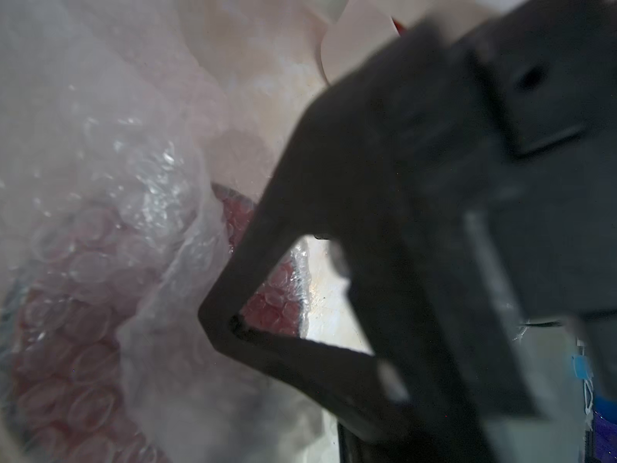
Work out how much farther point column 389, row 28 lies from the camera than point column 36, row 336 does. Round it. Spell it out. Eleven centimetres
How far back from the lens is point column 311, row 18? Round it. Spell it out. Twenty-six centimetres
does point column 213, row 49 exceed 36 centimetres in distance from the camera No
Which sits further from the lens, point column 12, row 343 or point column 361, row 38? Point column 361, row 38
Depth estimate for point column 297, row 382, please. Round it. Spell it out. Seven centimetres
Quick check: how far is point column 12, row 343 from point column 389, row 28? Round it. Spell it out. Twenty-six centimetres
